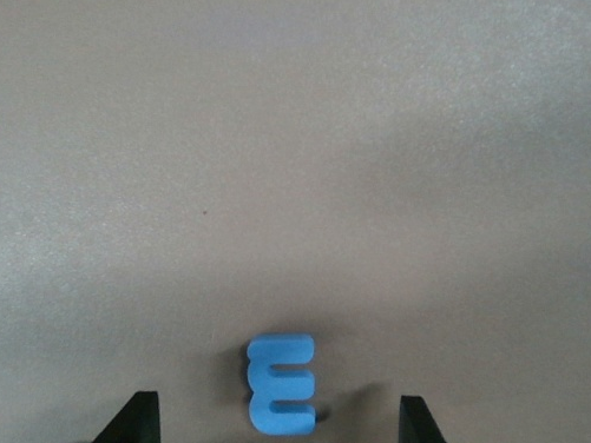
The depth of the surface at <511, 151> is 161 millimetres.
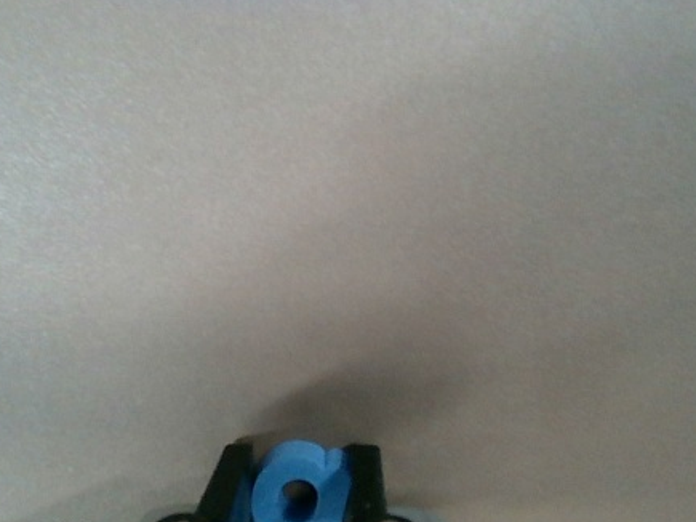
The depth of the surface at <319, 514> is 145 millimetres.
